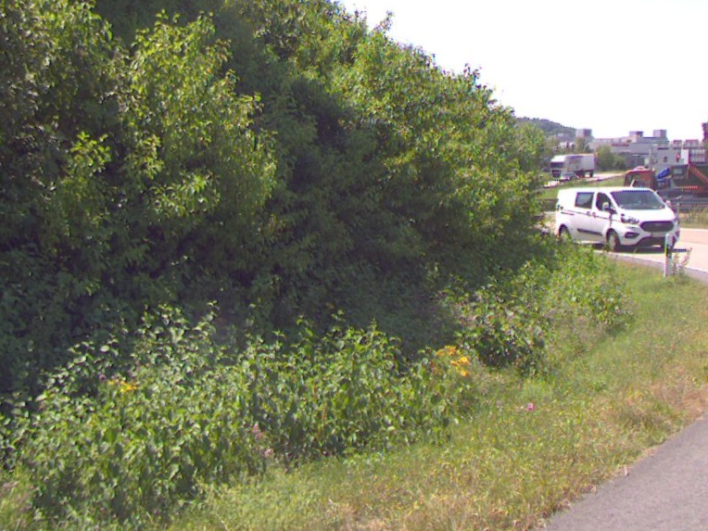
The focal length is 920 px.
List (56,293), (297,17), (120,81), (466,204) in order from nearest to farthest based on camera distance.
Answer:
(56,293) → (120,81) → (466,204) → (297,17)

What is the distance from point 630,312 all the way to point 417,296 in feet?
14.6

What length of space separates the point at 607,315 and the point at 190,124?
7227mm

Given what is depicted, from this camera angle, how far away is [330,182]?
11149mm

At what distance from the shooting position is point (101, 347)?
284 inches

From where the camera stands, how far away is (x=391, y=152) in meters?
13.1

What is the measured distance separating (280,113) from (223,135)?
80.3 inches

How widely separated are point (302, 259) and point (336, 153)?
2.44m

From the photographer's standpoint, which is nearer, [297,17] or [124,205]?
[124,205]

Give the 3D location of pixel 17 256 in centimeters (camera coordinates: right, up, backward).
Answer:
(-283, 6, -743)

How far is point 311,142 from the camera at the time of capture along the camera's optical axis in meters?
12.5

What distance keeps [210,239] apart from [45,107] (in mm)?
2131

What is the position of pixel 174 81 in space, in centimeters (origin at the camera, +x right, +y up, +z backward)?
(-171, 170, -860)

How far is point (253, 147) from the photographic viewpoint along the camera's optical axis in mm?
8753

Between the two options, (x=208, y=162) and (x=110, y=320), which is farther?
(x=208, y=162)

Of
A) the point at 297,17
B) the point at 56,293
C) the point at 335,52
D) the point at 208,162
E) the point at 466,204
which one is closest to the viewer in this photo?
the point at 56,293

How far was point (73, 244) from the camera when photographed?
24.6 ft

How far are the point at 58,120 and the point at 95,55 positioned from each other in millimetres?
723

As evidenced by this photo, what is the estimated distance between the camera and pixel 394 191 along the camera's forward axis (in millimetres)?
12535

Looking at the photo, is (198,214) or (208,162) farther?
(208,162)

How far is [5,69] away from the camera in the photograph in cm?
691

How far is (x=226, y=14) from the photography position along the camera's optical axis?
43.7 feet

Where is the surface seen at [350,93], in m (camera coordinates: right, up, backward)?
(-0.06, 2.41, -13.45)
